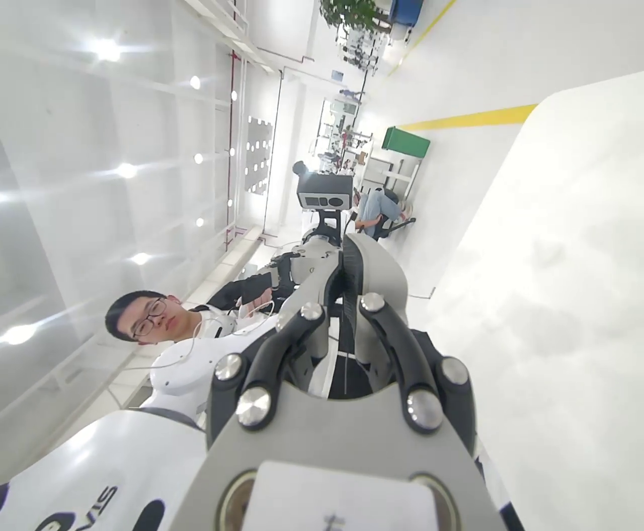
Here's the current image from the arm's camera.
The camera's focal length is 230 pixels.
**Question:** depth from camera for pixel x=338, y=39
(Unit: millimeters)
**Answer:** roughly 5293 mm

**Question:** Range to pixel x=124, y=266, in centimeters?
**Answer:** roughly 395 cm

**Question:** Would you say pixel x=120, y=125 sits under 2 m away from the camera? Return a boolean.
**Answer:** false

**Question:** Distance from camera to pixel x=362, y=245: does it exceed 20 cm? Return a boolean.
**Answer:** false

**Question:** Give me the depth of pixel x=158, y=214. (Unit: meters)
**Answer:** roughly 4.43 m

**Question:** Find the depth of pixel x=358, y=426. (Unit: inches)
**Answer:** roughly 2 in

